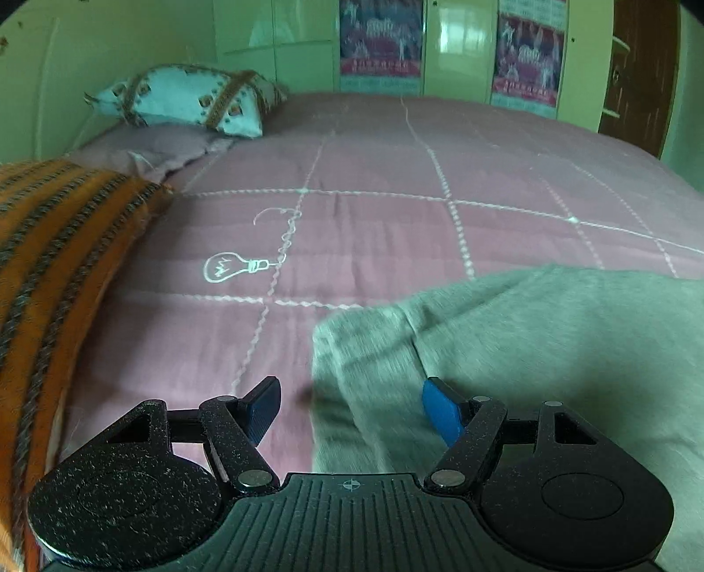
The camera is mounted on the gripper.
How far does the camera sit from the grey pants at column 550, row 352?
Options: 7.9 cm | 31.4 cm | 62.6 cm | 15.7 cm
15.7 cm
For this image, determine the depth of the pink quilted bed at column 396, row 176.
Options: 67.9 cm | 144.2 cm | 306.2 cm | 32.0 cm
32.0 cm
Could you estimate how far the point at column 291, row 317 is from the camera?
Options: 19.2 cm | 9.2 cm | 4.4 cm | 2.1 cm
19.2 cm
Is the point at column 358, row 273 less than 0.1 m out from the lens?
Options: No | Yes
No
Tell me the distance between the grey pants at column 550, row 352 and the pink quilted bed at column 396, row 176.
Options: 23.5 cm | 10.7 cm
23.5 cm
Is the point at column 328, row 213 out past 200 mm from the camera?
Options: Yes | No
Yes
